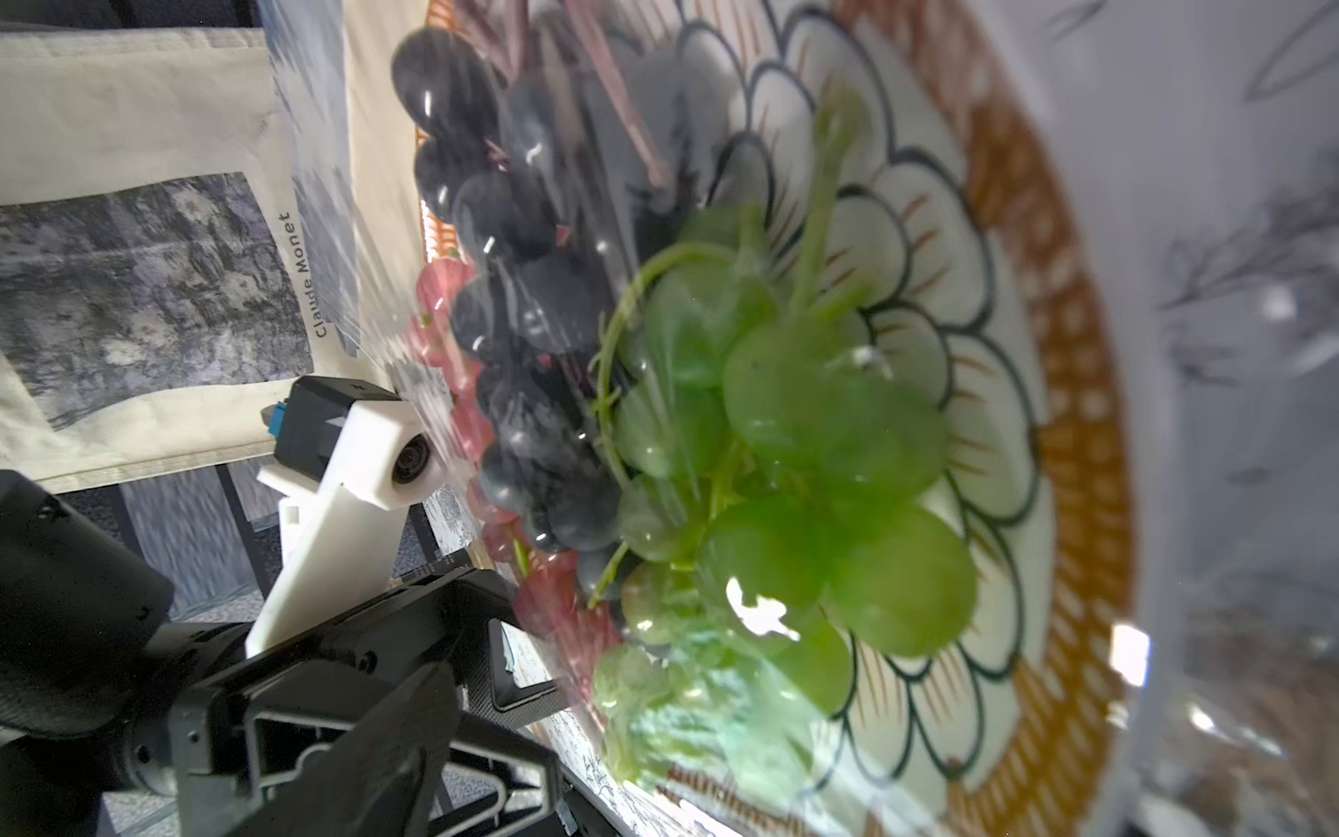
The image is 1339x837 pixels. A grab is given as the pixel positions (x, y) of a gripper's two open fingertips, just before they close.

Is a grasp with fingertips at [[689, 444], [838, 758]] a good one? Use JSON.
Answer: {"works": false, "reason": "slips"}

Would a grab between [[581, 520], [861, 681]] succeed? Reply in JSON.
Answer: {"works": false, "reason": "slips"}

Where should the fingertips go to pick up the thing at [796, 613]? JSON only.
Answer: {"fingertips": [[665, 538], [909, 641]]}

